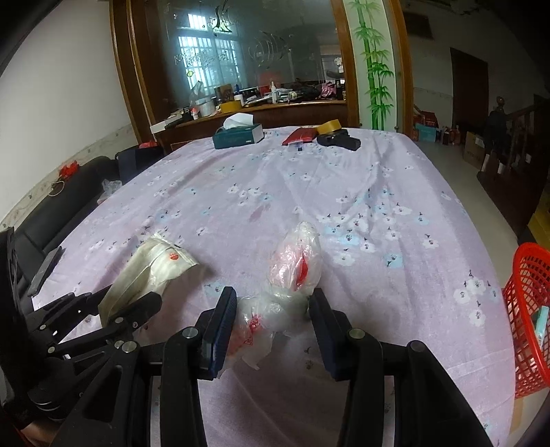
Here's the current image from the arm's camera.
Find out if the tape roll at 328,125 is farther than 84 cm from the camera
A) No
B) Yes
A) No

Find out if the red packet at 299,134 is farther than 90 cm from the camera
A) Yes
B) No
B) No

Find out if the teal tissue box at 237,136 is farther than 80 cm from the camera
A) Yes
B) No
B) No

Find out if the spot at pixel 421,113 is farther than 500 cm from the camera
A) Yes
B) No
B) No

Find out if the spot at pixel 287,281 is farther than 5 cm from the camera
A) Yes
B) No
A) Yes

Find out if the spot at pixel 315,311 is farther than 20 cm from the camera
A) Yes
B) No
B) No

